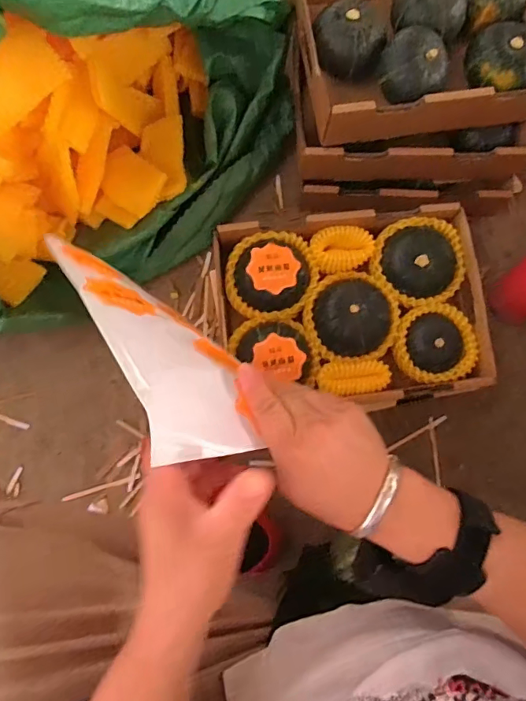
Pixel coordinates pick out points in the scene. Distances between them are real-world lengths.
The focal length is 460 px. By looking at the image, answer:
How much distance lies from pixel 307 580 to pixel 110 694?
0.317m

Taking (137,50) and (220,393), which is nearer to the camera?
(220,393)

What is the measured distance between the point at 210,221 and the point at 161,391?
0.424 m

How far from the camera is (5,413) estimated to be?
668 millimetres

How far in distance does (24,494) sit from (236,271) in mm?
428

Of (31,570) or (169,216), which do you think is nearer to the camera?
(31,570)

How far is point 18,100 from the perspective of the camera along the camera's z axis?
571mm

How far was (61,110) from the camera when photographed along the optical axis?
1.885 ft

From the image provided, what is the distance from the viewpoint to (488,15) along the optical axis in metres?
0.543

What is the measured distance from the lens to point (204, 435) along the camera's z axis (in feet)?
0.956

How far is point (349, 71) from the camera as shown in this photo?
20.87 inches

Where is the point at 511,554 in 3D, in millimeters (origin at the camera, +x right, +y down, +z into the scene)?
(166, 135, 307)

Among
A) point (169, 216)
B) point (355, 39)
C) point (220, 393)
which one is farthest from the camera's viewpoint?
point (169, 216)

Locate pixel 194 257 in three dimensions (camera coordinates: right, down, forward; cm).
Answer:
(-10.2, -14.0, 68.6)

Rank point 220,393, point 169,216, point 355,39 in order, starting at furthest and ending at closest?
point 169,216 → point 355,39 → point 220,393

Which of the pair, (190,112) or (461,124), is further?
(190,112)

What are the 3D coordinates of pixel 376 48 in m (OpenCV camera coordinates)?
(0.135, -0.358, 0.516)

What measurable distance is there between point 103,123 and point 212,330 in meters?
0.316

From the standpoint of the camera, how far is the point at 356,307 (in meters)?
0.527

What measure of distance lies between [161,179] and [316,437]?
450 millimetres

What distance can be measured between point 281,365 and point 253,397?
0.193 meters

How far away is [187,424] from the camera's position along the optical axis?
0.290m

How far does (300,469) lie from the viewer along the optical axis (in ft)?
0.975
